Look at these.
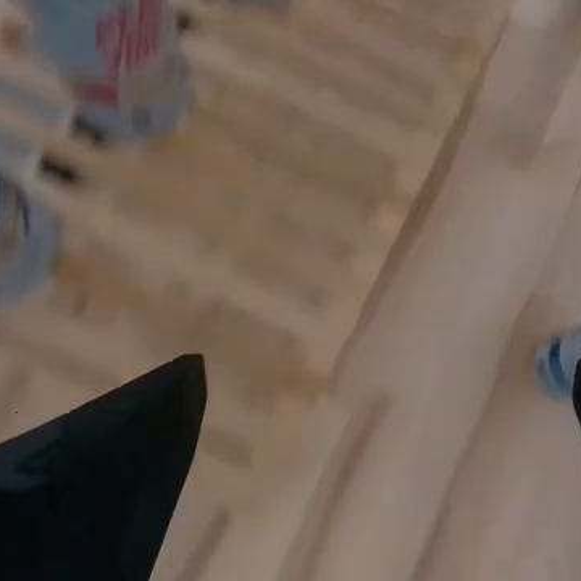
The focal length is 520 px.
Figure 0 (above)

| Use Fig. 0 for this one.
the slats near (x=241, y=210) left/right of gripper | Left. |
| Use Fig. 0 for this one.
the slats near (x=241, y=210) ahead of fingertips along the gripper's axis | 6.6 inches. |
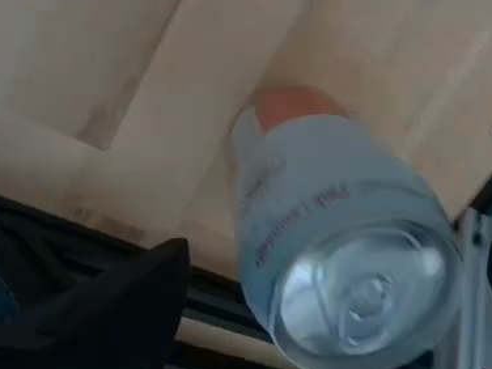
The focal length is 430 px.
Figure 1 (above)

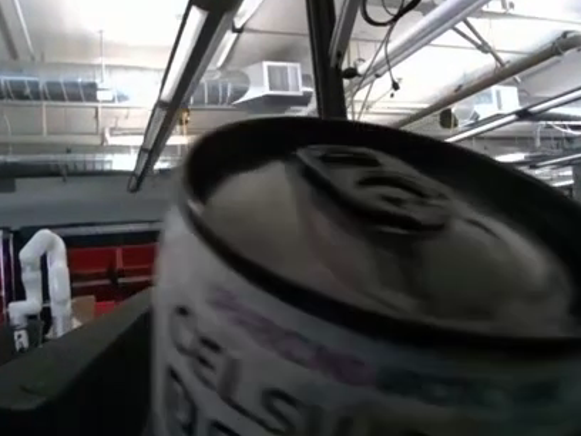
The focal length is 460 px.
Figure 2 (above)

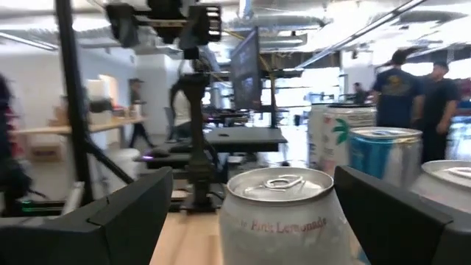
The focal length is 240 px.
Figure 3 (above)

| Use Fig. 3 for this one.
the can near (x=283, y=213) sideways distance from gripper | Right: 0.5 inches. |
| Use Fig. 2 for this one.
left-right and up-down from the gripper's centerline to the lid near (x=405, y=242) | Right: 0.4 inches, up: 1.2 inches. |
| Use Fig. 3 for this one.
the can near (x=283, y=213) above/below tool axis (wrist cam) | Down: 0.6 inches. |
